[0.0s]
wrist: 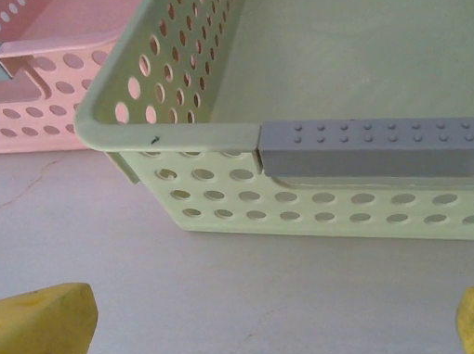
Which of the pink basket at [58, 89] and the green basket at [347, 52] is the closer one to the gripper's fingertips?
The pink basket.
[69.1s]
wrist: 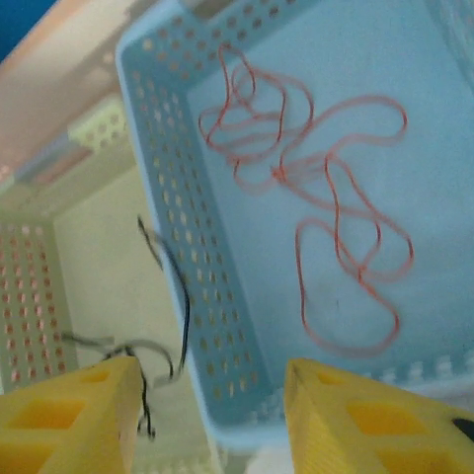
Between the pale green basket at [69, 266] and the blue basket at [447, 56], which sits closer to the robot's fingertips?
The blue basket.
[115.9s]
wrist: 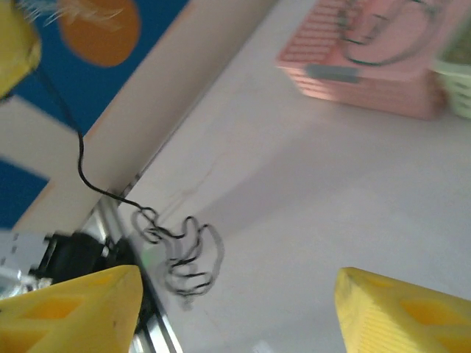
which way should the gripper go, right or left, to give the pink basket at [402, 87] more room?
Left.
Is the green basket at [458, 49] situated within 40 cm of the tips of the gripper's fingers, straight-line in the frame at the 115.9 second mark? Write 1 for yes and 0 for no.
1
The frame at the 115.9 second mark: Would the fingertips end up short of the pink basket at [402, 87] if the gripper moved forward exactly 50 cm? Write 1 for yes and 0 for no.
0
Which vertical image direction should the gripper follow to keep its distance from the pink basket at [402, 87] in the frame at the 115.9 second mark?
Down.
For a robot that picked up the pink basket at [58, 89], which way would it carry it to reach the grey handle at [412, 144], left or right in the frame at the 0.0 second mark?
Right.
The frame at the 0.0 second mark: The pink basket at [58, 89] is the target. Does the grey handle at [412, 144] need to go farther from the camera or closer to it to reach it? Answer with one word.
Farther.
